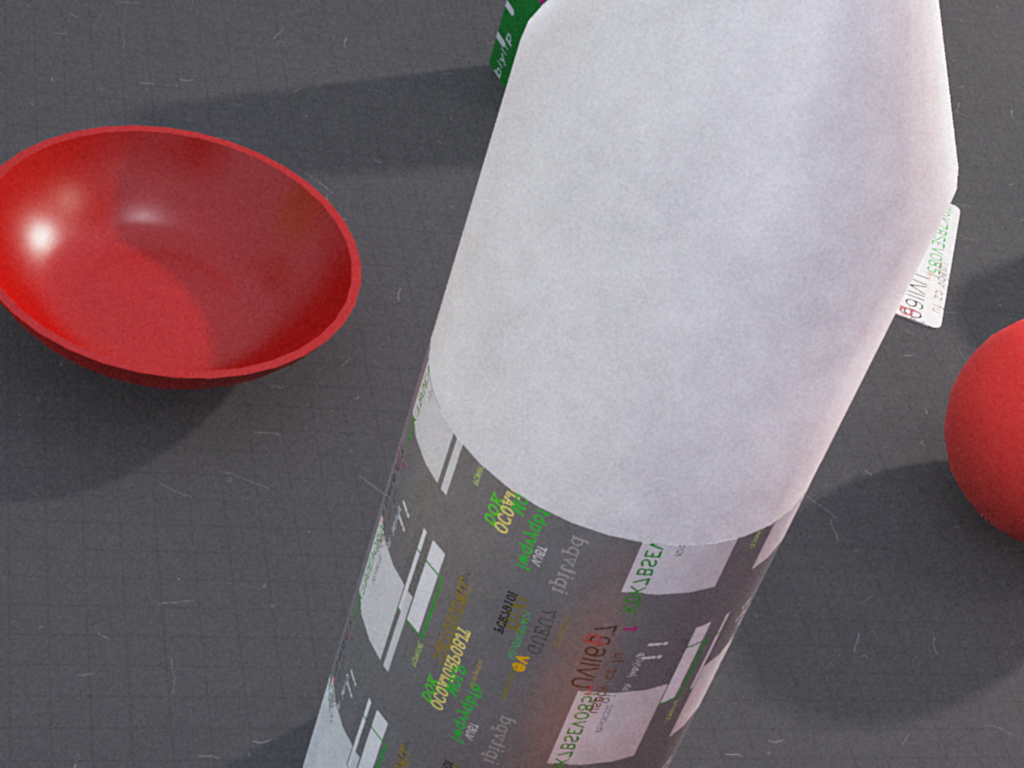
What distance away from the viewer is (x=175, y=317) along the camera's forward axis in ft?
2.095

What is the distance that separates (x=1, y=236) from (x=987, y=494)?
12.80 inches

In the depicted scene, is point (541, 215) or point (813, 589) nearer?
point (541, 215)

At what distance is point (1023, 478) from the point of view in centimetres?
62.7

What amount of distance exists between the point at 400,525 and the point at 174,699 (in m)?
0.129

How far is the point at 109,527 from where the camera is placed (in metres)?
0.572

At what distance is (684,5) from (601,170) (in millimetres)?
32

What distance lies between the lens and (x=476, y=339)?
1.292 feet

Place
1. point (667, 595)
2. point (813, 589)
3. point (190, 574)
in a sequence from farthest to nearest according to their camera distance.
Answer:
point (813, 589) > point (190, 574) > point (667, 595)

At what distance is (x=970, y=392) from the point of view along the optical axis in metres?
0.644

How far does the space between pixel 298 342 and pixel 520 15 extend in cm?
20.8

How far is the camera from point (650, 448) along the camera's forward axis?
38.1 centimetres

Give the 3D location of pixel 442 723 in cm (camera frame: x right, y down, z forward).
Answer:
(-1.6, 7.7, 44.8)

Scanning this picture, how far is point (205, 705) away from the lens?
0.535 meters

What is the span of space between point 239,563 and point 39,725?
0.268 feet

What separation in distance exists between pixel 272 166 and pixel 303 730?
0.214 m

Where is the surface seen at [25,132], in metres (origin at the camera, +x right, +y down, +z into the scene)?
(-0.170, -0.088, 0.695)

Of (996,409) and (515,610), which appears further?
(996,409)

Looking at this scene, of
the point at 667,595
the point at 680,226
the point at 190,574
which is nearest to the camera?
the point at 680,226

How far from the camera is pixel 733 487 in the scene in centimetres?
39.2

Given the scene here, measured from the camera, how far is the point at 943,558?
0.652m

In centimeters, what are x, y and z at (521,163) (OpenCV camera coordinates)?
(0.2, -4.1, 36.9)

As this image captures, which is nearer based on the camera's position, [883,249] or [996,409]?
[883,249]
